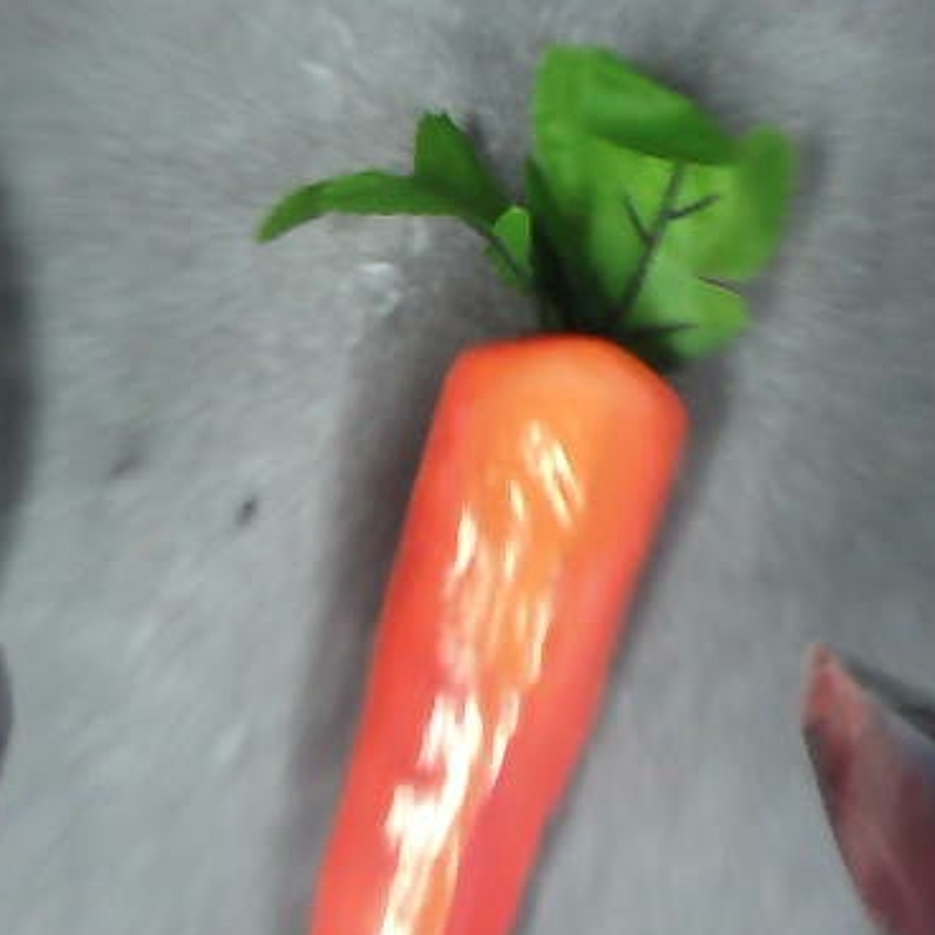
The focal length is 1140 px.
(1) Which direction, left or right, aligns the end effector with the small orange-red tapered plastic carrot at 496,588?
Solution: Right
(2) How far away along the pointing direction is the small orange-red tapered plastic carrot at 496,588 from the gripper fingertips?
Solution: 3 cm
